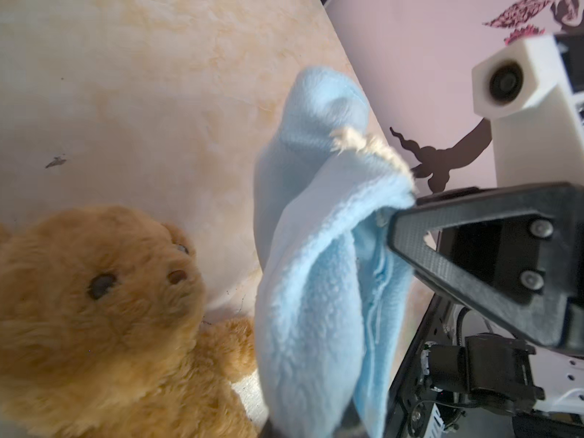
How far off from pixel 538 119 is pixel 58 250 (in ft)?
0.875

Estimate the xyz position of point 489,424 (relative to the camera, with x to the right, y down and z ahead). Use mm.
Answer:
(412, 400, 497)

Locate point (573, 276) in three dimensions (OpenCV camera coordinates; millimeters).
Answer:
(115, 22, 92)

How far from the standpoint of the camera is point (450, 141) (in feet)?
1.786

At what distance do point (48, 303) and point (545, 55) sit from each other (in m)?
0.270

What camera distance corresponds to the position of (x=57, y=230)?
0.492 ft

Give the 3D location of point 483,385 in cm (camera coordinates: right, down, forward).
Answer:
(26.7, 21.8, 33.2)

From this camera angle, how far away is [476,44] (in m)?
0.454

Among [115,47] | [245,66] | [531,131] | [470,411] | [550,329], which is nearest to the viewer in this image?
[550,329]

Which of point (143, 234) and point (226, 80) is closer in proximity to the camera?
point (143, 234)

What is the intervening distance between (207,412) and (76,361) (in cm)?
8.2

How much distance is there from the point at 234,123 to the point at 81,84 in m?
0.151

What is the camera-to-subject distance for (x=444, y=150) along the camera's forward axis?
56.2 centimetres

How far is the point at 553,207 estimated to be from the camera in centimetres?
9.1

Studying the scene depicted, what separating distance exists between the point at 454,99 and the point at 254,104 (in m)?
0.454

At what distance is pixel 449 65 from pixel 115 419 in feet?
2.289

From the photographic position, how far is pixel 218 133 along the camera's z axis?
31.3cm

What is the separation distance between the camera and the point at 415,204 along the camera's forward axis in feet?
0.320

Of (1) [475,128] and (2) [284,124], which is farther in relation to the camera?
(1) [475,128]

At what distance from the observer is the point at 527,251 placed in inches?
3.72

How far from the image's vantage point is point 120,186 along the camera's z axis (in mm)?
238

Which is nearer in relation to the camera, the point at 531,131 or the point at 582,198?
the point at 582,198

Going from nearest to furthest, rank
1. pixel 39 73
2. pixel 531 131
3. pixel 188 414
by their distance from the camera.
pixel 531 131 → pixel 188 414 → pixel 39 73
